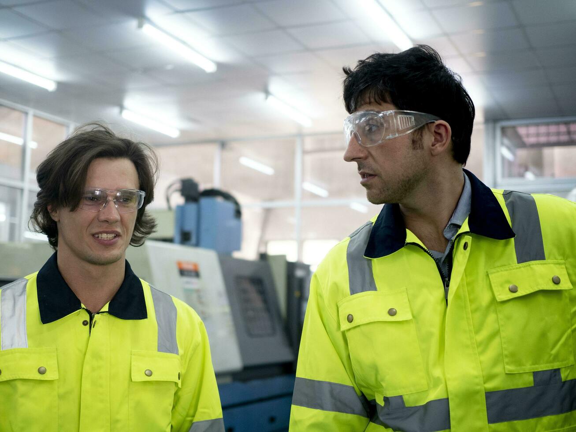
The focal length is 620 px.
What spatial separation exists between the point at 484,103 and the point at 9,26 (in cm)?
572

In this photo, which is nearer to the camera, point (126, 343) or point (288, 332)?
point (126, 343)

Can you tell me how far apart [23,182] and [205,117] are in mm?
2738

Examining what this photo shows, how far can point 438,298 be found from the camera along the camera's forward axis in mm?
1541

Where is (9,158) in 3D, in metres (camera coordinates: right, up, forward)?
(-3.90, 0.80, 8.62)

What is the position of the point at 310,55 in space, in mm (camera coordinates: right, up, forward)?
(245, 1745, 6711)

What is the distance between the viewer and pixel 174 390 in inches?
65.6

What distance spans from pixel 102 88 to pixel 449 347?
23.8 ft

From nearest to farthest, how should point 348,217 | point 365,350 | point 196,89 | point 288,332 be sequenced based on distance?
point 365,350 → point 288,332 → point 196,89 → point 348,217

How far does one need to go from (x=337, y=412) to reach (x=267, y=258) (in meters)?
2.58

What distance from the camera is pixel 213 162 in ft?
34.8

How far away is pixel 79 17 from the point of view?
19.3 ft

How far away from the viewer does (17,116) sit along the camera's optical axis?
8.68 metres

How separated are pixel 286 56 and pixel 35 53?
2.79 m

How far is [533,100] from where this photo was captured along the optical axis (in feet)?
26.0

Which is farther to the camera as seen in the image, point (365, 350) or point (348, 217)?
point (348, 217)

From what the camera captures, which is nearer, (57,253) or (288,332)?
(57,253)

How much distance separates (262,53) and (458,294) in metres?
5.59

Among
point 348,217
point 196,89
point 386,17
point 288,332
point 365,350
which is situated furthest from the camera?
point 348,217

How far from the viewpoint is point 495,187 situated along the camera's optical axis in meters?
8.93

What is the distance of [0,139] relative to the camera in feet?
28.0

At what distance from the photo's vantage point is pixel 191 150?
35.3ft

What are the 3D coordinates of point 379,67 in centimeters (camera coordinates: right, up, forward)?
(25, 40, 166)
